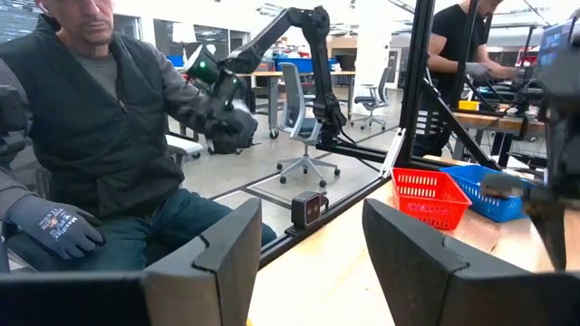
spatial distance the surface at (251, 215) to the surface at (307, 272): 32.0 centimetres
est. distance the surface at (234, 307) to the surface at (374, 302): 30.8 centimetres
closest between the surface at (300, 257) and the surface at (251, 215): the surface at (251, 215)
